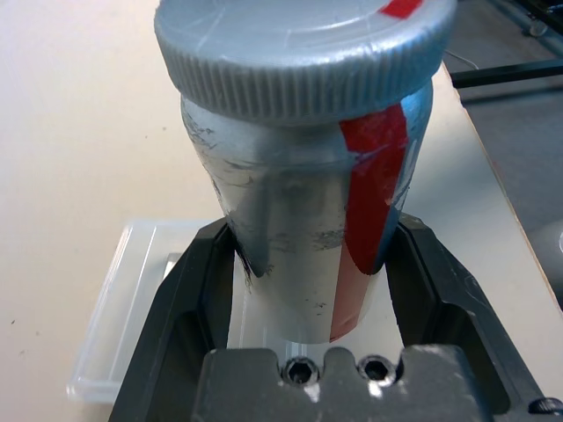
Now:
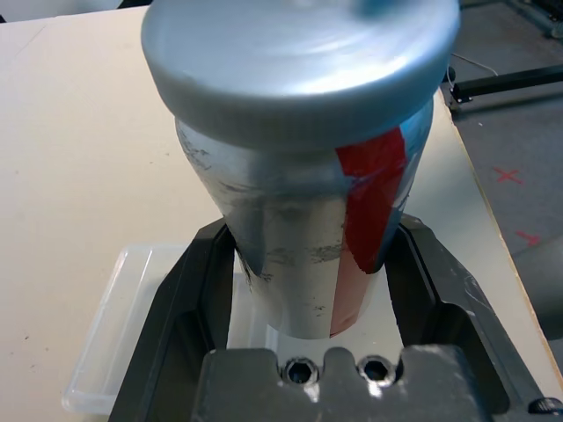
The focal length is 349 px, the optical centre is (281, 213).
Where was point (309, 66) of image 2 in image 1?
moved
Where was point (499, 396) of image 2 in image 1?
on the gripper
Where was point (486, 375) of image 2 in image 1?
on the gripper
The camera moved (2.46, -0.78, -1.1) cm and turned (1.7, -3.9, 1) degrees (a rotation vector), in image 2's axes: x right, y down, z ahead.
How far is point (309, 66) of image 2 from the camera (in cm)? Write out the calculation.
Same point in image 1: it moved, so can't triangulate
Depth by eye ≈ 5.7 cm
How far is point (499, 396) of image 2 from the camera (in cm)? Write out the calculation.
Same point in image 1: it moves with the camera, so can't triangulate
Depth by eye ≈ 6.5 cm
